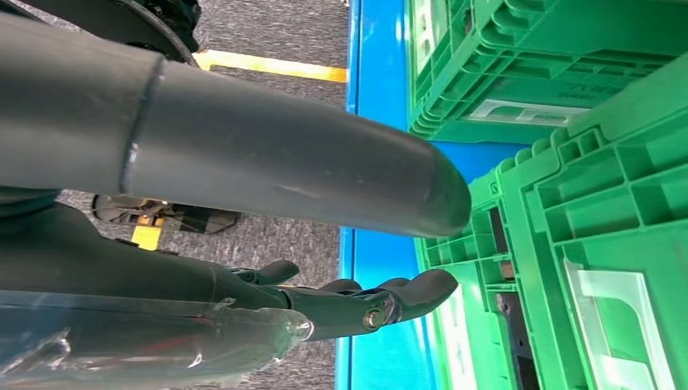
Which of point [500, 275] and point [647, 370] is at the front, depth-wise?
point [647, 370]
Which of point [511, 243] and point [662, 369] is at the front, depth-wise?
point [662, 369]
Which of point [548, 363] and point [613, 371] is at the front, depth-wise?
point [613, 371]
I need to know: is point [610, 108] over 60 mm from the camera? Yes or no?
Yes
